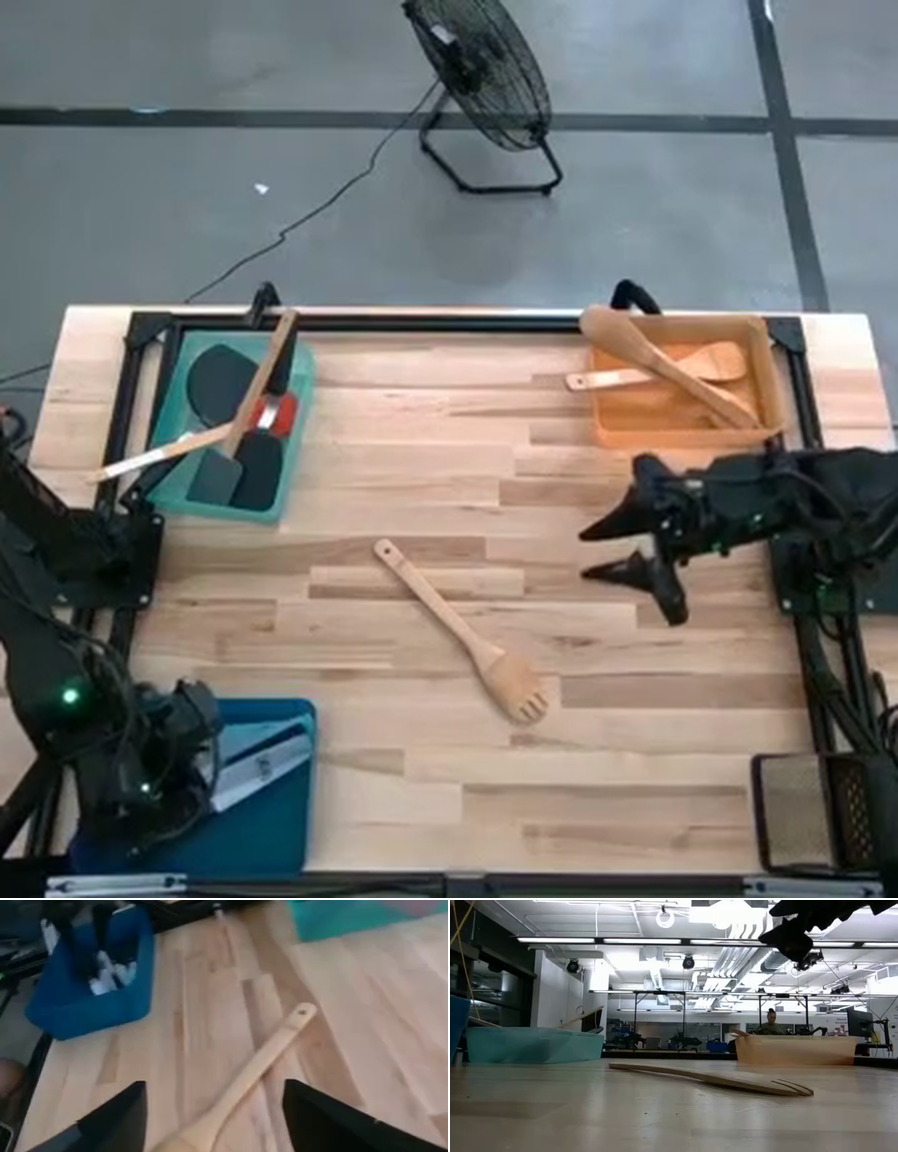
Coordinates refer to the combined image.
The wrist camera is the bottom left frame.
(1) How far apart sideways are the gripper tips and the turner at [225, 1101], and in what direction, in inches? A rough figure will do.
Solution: From here, 1 in right.
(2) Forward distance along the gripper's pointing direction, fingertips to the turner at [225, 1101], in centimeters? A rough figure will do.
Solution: Something like 20 cm.
